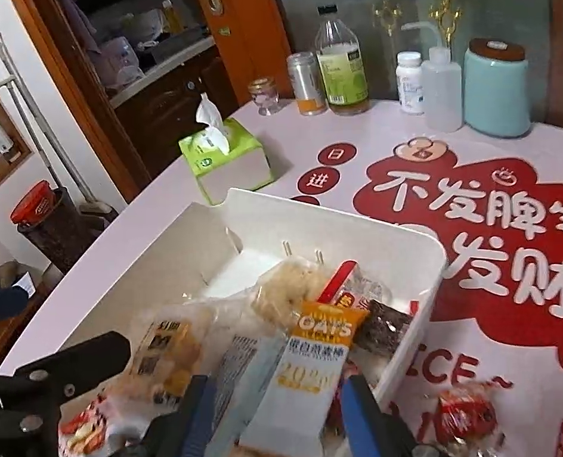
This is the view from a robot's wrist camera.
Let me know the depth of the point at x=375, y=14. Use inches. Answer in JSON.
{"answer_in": 19.4}

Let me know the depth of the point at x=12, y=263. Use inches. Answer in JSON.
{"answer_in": 45.4}

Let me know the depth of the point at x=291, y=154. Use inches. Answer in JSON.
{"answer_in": 19.5}

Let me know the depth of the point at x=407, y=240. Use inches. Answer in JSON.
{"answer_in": 9.0}

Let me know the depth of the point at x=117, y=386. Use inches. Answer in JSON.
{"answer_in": 8.5}

